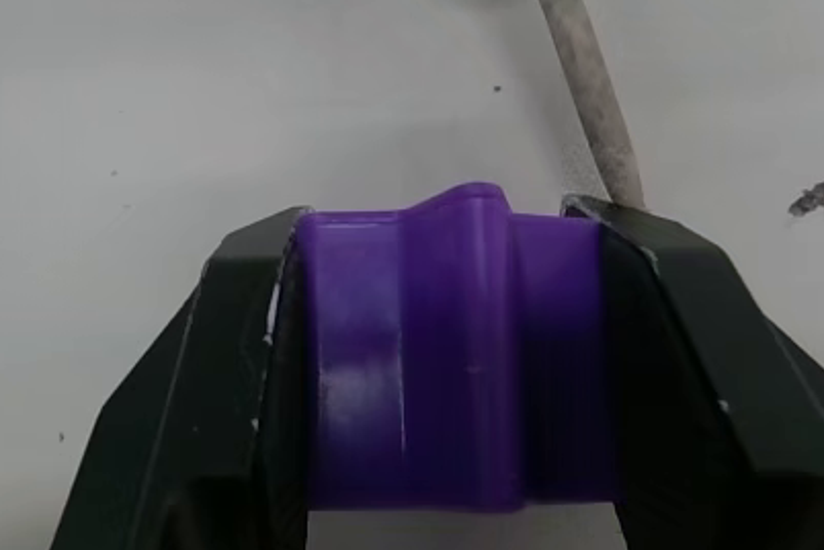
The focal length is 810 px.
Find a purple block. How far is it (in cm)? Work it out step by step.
Position in the image: (454, 308)
Endpoints: (447, 192), (463, 508)
Span in the image = √((463 − 447)² + (508 − 192)²) = 316 px
Real span ≈ 3.0 cm
Distance = focal length × real span / span in the image = 810 × 3.0 / 316 = 7.7 cm
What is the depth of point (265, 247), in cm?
8.1
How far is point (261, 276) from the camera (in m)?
0.075
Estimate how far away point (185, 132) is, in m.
0.118
